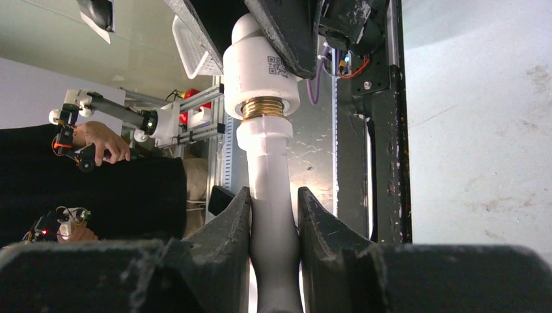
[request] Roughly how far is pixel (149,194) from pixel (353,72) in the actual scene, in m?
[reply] 0.779 m
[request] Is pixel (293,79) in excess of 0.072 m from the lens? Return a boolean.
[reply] true
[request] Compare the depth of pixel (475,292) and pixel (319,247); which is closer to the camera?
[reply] pixel (475,292)
